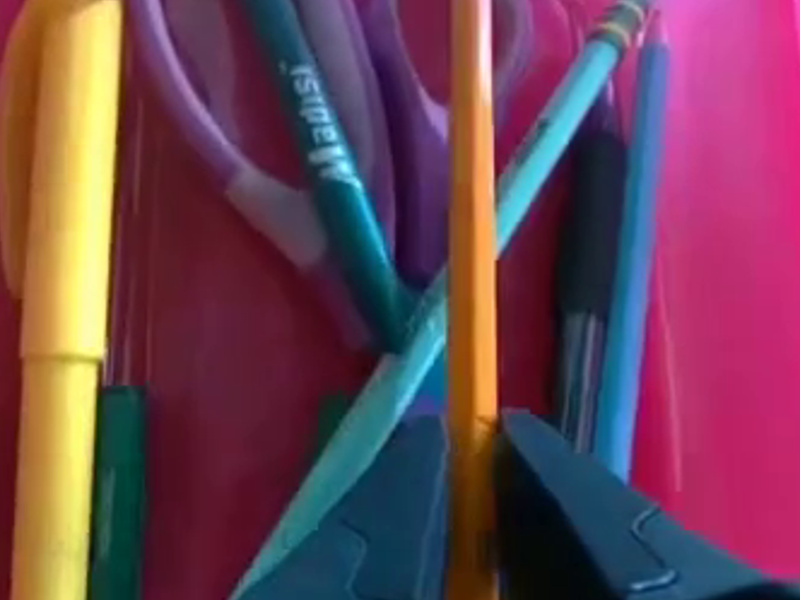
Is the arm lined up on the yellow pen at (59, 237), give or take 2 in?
No.
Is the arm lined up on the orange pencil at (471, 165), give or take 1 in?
No.
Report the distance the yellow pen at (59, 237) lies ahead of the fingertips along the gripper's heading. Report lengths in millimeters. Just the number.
10
